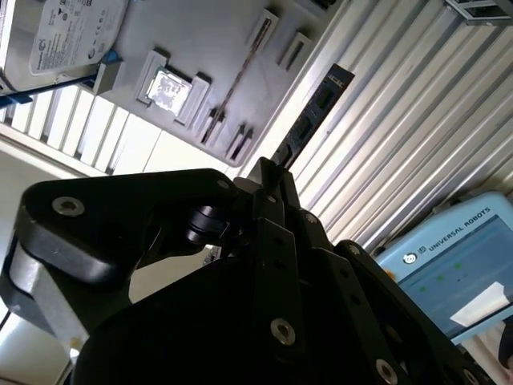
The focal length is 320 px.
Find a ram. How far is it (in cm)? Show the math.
Position in the image: (314, 113)
Endpoints: (279, 164), (344, 69)
Apparent size = √((344 − 279)² + (164 − 69)²) = 115 px
Physical size ≈ 5.1 cm
Depth = focal length × physical size ÷ apparent size = 320 × 5.1 ÷ 115 = 14.2 cm
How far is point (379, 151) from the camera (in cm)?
36.6
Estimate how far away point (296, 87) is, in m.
0.333
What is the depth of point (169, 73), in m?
0.312
